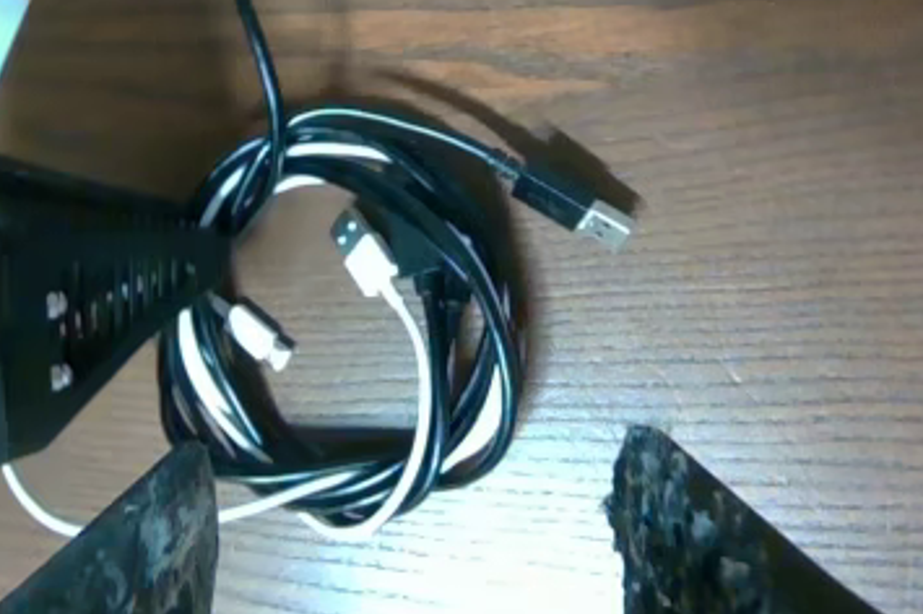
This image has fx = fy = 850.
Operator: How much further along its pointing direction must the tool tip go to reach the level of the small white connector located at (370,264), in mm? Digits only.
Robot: 149
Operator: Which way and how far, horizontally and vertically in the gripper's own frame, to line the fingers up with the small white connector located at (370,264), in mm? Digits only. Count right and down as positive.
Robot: -8, 44
